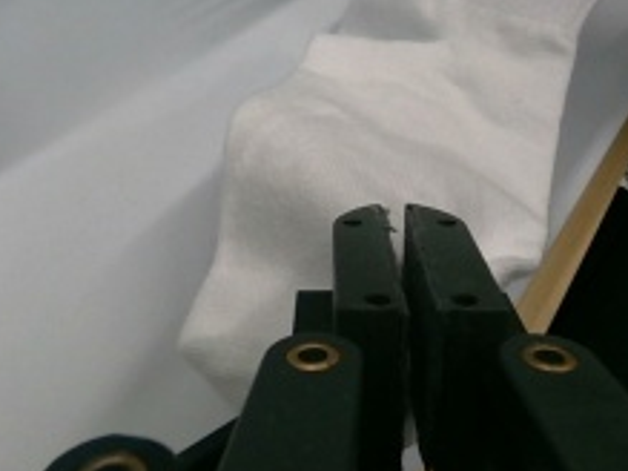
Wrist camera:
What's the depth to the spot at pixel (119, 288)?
about 0.168 m
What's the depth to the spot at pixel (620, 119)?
about 0.239 m
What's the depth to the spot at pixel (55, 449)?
about 0.143 m
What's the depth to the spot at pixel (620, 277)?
about 0.260 m
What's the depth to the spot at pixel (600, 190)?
about 0.223 m
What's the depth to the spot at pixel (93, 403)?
about 0.150 m
